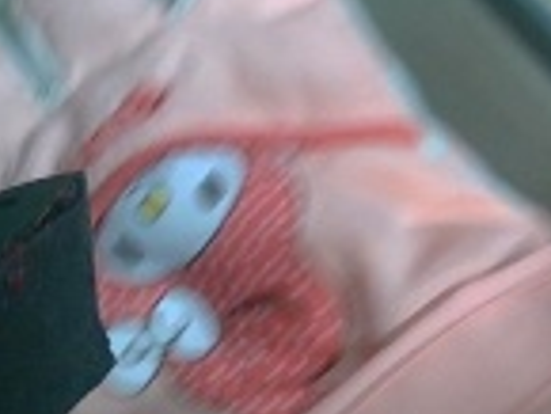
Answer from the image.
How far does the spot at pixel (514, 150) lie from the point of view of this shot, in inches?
The camera is 8.0 in from the spot at pixel (514, 150).
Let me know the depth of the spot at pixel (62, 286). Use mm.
Approximately 90 mm.
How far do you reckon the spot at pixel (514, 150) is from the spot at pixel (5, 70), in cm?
Close to 12.8 cm.
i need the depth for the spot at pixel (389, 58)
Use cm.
22.7 cm.
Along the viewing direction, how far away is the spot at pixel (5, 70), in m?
Roughly 0.208 m from the viewpoint.
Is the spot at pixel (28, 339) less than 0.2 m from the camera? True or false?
true
